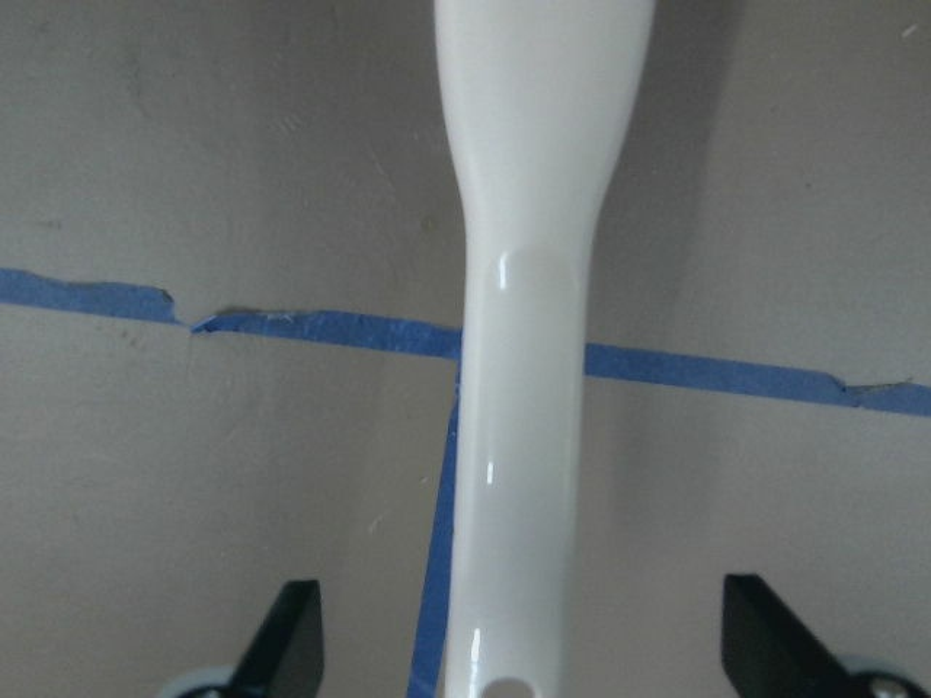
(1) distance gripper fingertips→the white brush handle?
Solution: The fingertips are 4.5 inches from the white brush handle.
